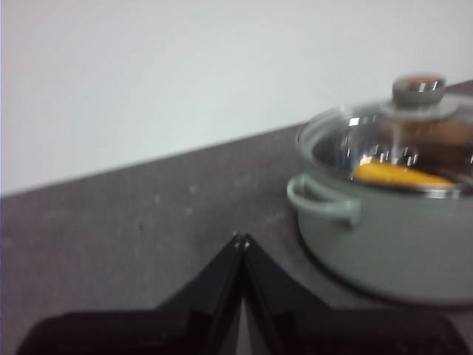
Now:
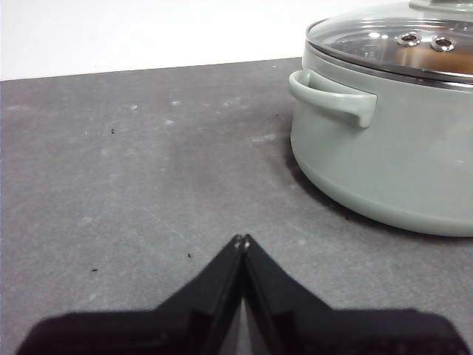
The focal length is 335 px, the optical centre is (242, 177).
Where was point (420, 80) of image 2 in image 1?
[392, 189]
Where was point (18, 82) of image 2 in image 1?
[53, 186]
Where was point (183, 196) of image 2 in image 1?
hidden
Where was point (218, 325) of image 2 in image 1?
on the gripper
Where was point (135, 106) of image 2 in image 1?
[158, 199]
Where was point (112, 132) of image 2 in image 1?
[141, 229]
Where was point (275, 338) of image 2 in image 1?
on the gripper
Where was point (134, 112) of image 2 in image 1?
[158, 205]
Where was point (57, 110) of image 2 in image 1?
[90, 212]
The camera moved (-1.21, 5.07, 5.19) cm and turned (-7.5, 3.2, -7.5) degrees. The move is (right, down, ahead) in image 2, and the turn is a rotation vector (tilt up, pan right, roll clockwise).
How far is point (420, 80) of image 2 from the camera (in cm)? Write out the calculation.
Match in image 1: (392, 189)
Lens distortion: small
With the camera's turn undone = (392, 189) rotated by (7.5, -3.2, 7.5) degrees = (370, 163)
Parallax in y = 163 - 80 = 83 px
Pixels from centre = 163 - 177 = -14 px
Depth = (focal length × move down - pixels from centre × move ahead) / parallax = (335 × 5.07 - (-14) × 5.19) / 83 = (1698.45 - (-72.66)) / 83 = 1771.11 / 83 = 21.3 cm
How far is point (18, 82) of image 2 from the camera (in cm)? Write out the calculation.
Match in image 1: (53, 186)
Lens distortion: small
With the camera's turn undone = (53, 186) rotated by (7.5, -3.2, 7.5) degrees = (29, 114)
Parallax in y = 114 - 82 = 32 px
Pixels from centre = 114 - 177 = -63 px
Depth = (focal length × move down - pixels from centre × move ahead) / parallax = (335 × 5.07 - (-63) × 5.19) / 32 = (1698.45 - (-326.97)) / 32 = 2025.42 / 32 = 63.3 cm
